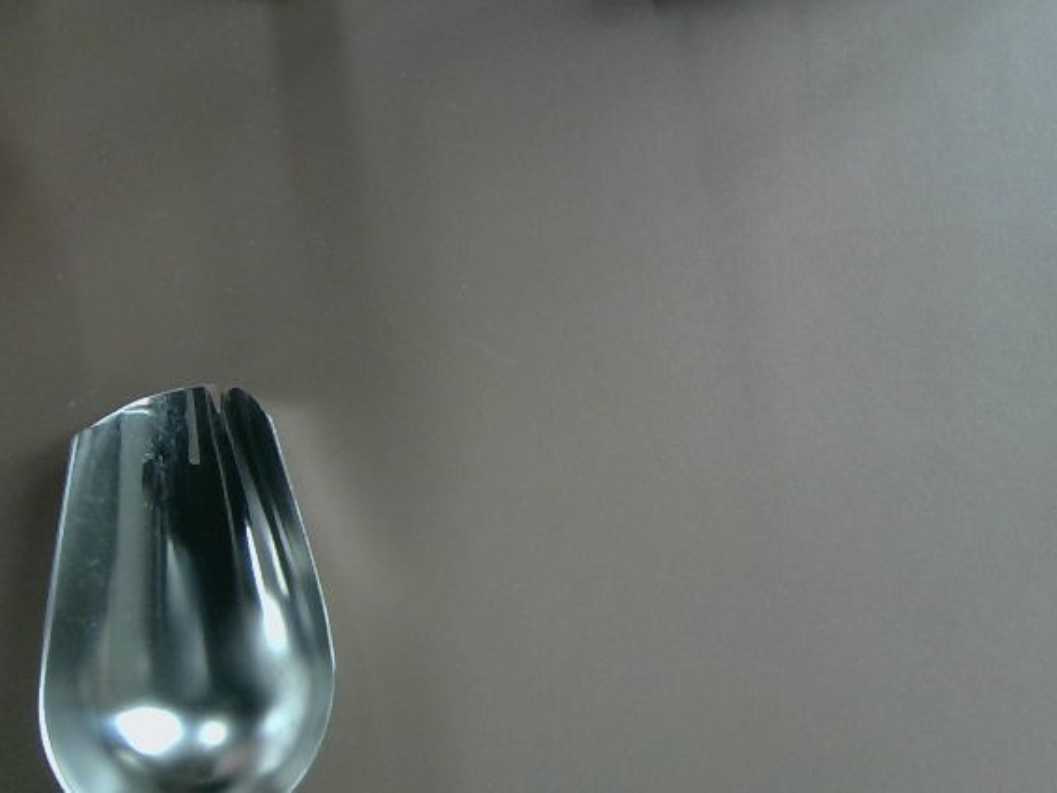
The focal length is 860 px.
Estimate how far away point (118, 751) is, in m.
0.287
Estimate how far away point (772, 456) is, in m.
0.324
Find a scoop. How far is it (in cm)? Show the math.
Position in the image: (189, 667)
Endpoints: (51, 589), (320, 589)
Apparent span = 320 - 51 = 269 px
Actual span ≈ 8.9 cm
Depth = focal length × actual span / apparent span = 860 × 8.9 / 269 = 28.5 cm
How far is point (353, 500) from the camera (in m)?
0.321
